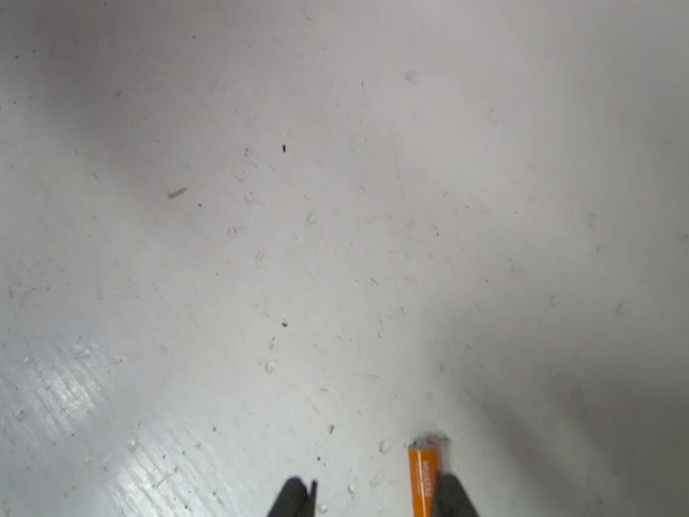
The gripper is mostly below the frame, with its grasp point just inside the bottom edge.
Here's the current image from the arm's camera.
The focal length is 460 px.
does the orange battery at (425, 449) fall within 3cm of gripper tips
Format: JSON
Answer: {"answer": false}
